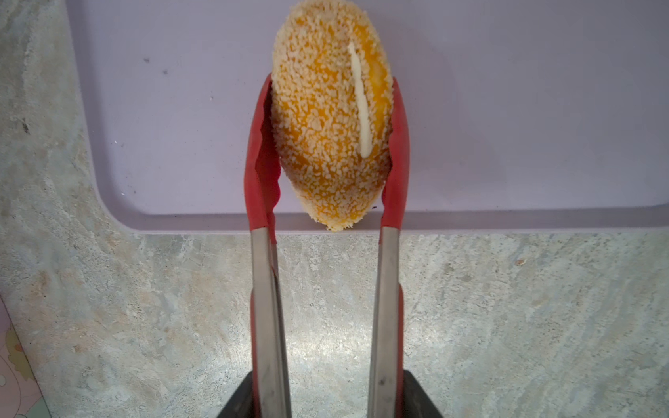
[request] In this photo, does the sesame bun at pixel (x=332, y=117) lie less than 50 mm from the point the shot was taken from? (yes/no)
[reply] No
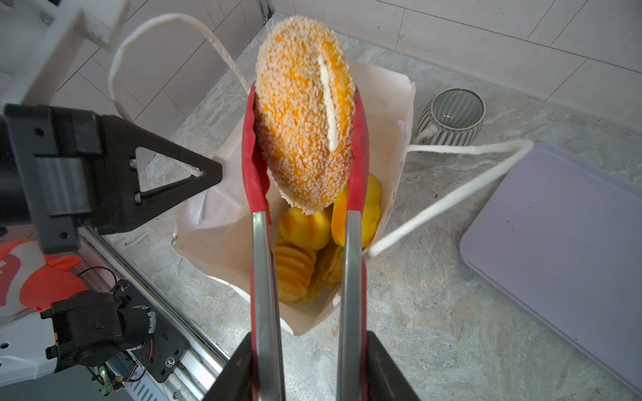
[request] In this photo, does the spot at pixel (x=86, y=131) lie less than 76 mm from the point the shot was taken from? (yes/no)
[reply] No
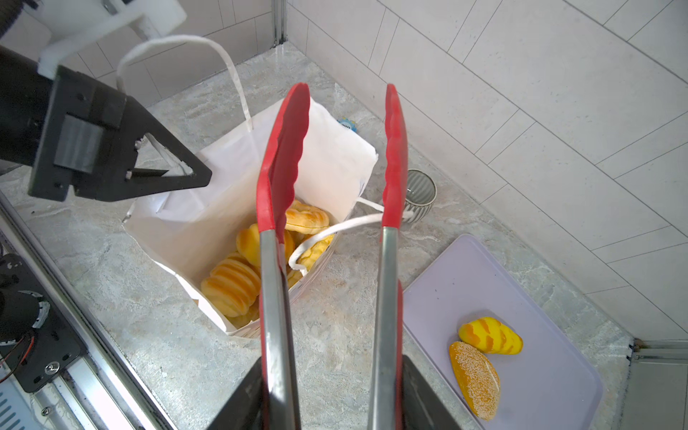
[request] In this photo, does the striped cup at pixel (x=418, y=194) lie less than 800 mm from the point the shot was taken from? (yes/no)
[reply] Yes
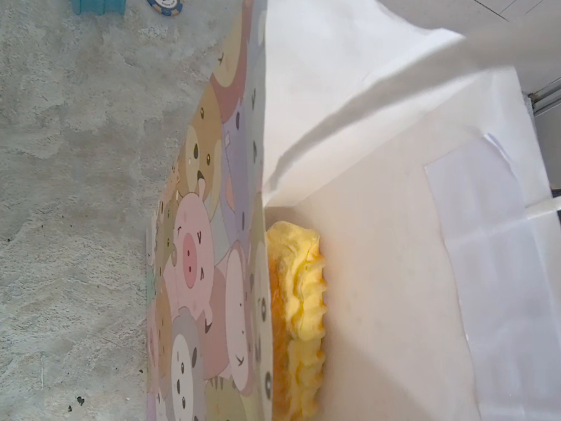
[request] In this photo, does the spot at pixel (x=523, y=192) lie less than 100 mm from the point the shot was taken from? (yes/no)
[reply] No
